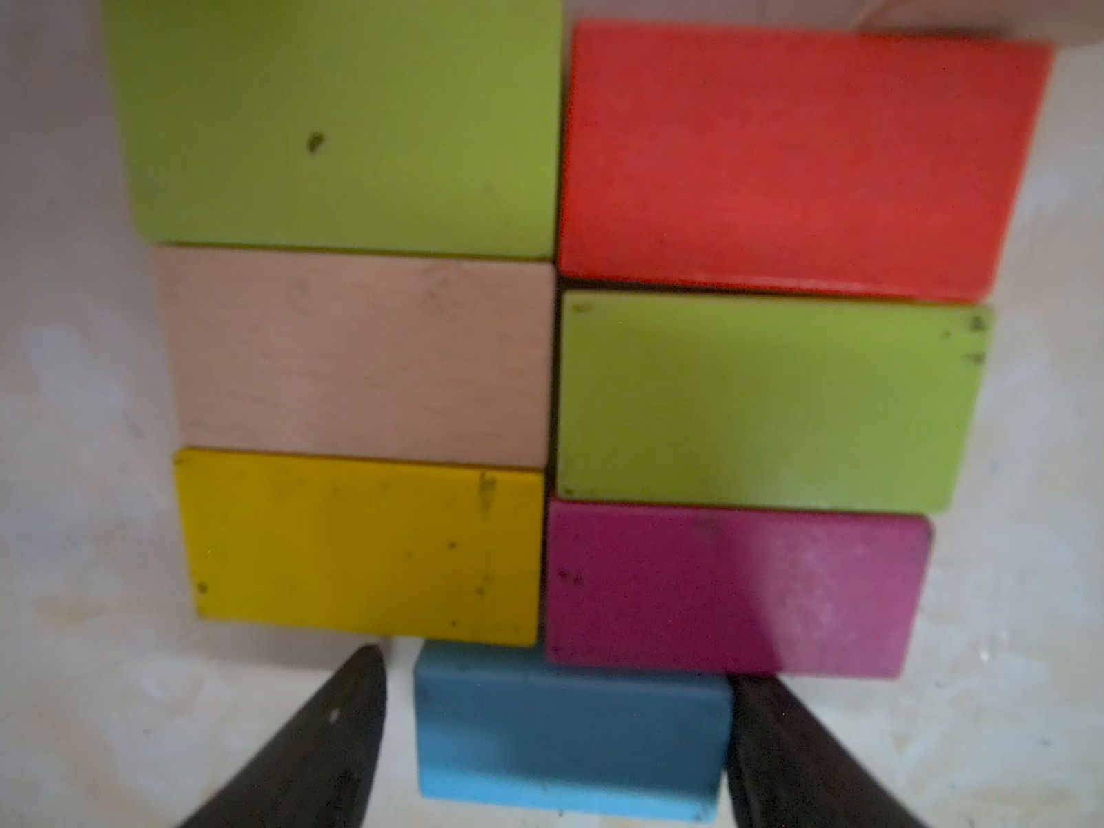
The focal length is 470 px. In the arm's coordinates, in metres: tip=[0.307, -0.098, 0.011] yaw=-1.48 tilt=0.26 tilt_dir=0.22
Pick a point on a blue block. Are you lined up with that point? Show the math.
Blue block: pixel (566, 731)
Spot straight below the gripper: (548, 672)
Offset right in the picture ~ 0.004 m
Offset up in the picture ~ -0.001 m
Picture right, in the arm's axes = (cos(yaw), sin(yaw)) = (cos(-1.48), sin(-1.48)) = (0.091, -0.996)
Picture up, in the arm's axes = (-sin(yaw), cos(yaw)) = (0.996, 0.091)
Move = offset right * picture right + offset up * picture up = 0.004 * (0.091, -0.996) + (-0.001) * (0.996, 0.091) = (-0.001, -0.004) m
New position = tip + move = (0.307, -0.098) + (-0.001, -0.004) = (0.306, -0.102) m
Length of the move = sqrt((-0.001)**2 + (-0.004)**2) = 0.004 m
Lined up (within 0.02 m)? 0.004 < 0.02, so yes
